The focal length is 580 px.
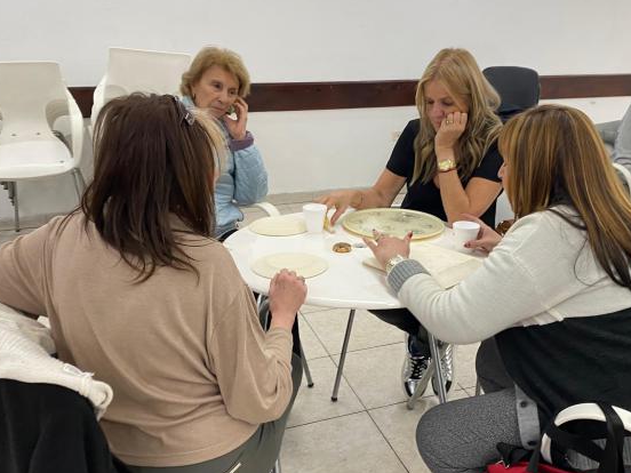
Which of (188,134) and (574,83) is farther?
(574,83)

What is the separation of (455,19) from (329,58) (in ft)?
3.35

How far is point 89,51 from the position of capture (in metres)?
3.58

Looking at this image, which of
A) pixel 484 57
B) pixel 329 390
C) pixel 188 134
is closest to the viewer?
pixel 188 134

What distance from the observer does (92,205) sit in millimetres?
991

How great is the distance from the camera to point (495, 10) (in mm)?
4296

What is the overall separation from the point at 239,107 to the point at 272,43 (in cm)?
176

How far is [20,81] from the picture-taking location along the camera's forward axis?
130 inches

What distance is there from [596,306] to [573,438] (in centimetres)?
24

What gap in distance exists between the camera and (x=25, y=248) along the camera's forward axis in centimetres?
108

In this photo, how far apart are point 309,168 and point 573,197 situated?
333 cm

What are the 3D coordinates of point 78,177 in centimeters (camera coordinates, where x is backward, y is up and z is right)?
(-330, 33, -131)

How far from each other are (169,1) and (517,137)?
306cm

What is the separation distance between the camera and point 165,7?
3.62 m

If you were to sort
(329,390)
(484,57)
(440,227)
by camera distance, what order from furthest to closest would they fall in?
(484,57)
(329,390)
(440,227)

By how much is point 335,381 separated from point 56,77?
7.91 feet

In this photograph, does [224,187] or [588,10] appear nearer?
[224,187]

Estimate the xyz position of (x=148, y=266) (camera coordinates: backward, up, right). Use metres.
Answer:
(-0.95, -0.05, -0.27)

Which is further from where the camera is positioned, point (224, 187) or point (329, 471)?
point (224, 187)

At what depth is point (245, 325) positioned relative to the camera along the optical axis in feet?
3.28

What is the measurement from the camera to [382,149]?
14.6 ft

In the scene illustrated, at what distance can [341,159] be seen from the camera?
173 inches

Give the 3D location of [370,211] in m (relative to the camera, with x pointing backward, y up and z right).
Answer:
(-1.88, 0.08, 0.18)
